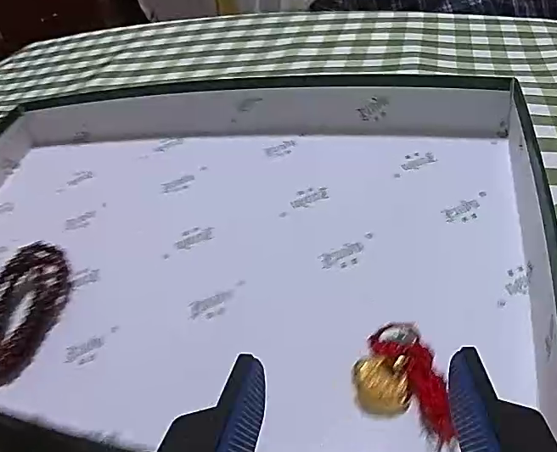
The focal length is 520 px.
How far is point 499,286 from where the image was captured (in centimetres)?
19.6

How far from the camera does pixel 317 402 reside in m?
0.176

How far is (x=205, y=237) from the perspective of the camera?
250mm

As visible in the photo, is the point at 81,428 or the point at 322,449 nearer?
the point at 322,449

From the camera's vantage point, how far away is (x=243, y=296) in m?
0.219

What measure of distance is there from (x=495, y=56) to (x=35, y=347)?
0.385m

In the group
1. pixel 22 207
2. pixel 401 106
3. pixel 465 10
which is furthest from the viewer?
pixel 465 10

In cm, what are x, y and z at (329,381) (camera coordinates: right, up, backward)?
(1.7, -5.6, -18.2)

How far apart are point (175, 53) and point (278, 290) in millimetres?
344

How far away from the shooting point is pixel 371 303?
204 mm

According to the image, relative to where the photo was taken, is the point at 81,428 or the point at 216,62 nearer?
the point at 81,428

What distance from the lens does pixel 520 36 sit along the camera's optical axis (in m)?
0.407

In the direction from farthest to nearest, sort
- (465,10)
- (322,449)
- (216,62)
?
(465,10)
(216,62)
(322,449)

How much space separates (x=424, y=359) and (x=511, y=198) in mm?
106

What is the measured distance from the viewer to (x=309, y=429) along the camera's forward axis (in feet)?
0.554

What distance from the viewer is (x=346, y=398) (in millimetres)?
175

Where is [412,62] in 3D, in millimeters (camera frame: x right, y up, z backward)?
(102, 129, -386)

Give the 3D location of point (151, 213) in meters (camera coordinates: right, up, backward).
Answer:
(-0.068, 0.007, -0.273)

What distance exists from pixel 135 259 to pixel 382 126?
0.497ft

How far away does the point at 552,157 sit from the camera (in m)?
0.254

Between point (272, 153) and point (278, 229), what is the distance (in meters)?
0.063

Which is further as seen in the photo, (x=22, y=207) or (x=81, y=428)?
(x=22, y=207)

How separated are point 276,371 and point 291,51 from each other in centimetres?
32.4
